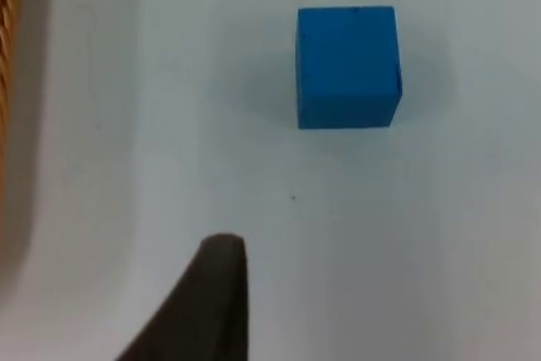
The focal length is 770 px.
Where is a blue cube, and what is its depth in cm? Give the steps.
Pixel: (347, 67)
Opposite edges: (347, 6), (350, 127)
Apparent size = √((350 − 347)² + (127 − 6)²) = 121 px
True size ≈ 6.5 cm
Depth = focal length × true size / apparent size = 770 × 6.5 / 121 = 41.4 cm
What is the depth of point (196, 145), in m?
0.413
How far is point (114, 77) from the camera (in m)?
0.430
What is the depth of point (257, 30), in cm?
44.4
